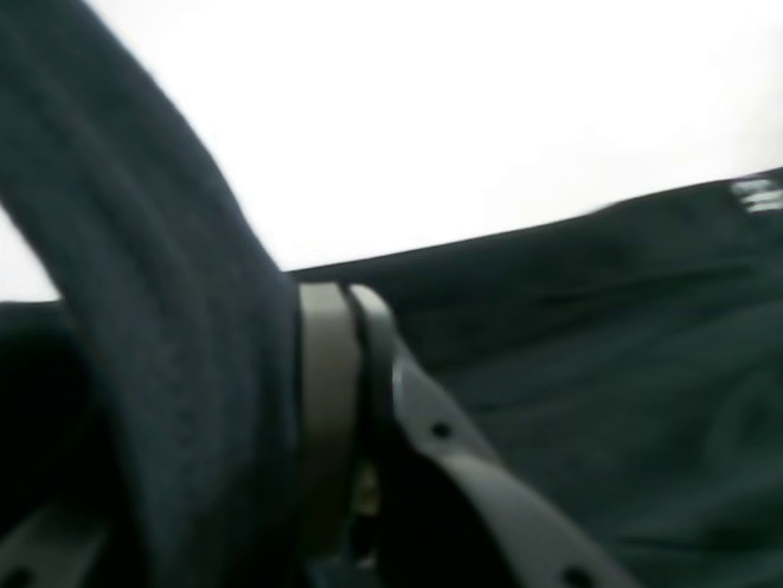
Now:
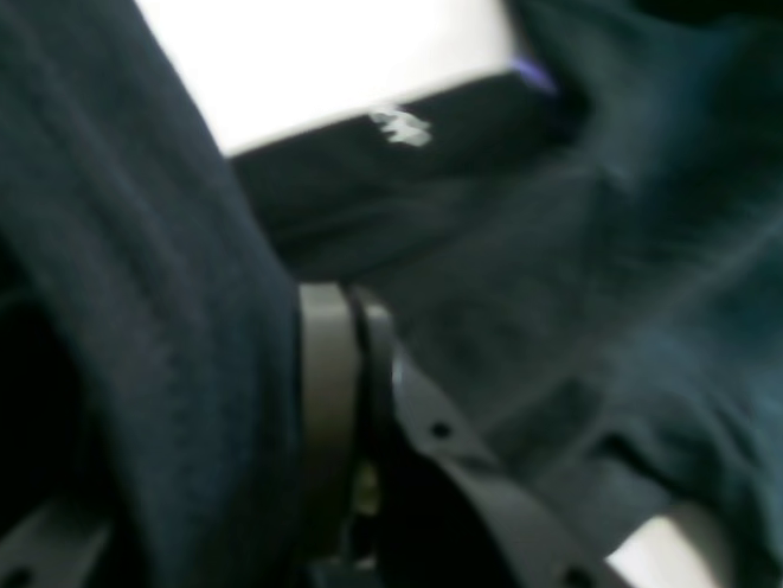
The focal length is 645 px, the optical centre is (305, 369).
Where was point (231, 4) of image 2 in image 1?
[627, 75]
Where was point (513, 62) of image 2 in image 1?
out of view
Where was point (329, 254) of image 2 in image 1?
[692, 276]
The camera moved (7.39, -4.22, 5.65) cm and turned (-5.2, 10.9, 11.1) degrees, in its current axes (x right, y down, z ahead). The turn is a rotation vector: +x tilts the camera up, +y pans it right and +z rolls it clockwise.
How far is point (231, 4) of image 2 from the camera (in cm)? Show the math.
Same point in image 1: (627, 75)
Lens distortion: small
With the camera's turn undone = (627, 75) rotated by (5.2, -10.9, -11.1) degrees = (433, -21)
Shift in x = 433 - 231 = 202 px
Pixels from centre = 433 - 305 = 128 px
Depth = (focal length × move right - pixels from centre × move ahead) / shift = (645 × 7.39 - 128 × 5.65) / 202 = (4766.55 - 723.2) / 202 = 4043.35 / 202 = 20.0 cm
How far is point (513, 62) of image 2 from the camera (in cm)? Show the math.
Same point in image 1: out of view, so can't triangulate
Depth by eye ≈ 23.7 cm
